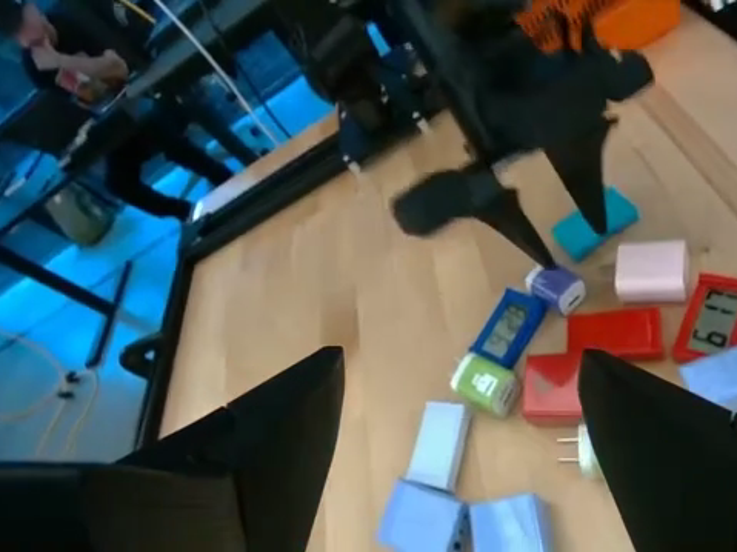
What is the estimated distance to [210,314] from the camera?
2.278ft

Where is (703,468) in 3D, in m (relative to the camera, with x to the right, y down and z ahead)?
(0.045, 0.026, 0.062)

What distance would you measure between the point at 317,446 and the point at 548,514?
28.3 cm

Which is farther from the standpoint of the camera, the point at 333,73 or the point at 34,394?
the point at 34,394

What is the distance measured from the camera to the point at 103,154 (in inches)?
78.26

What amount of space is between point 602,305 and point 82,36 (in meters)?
2.804

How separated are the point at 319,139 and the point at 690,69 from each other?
0.504 meters

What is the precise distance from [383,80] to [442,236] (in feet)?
0.822

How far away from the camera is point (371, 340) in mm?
490

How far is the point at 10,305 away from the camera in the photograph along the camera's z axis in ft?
13.730

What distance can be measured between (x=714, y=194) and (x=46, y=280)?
324.7cm

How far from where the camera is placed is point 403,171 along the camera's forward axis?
616 mm

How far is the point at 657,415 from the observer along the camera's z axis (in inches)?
2.84

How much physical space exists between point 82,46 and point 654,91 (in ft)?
8.882

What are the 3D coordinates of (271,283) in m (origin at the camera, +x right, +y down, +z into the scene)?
(-0.122, 0.010, 0.650)

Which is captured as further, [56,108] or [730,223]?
[56,108]

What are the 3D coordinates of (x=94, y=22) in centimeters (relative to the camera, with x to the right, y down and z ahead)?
(-125.1, -116.7, 240.8)

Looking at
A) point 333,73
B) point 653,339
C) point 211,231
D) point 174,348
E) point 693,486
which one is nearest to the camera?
point 693,486

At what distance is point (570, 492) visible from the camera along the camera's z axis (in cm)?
31.0

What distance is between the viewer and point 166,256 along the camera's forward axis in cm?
308.0

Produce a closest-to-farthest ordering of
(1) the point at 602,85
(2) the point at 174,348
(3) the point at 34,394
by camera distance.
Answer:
1. (1) the point at 602,85
2. (2) the point at 174,348
3. (3) the point at 34,394

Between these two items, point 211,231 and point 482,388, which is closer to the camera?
point 482,388

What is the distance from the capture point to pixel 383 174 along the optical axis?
25.15 inches
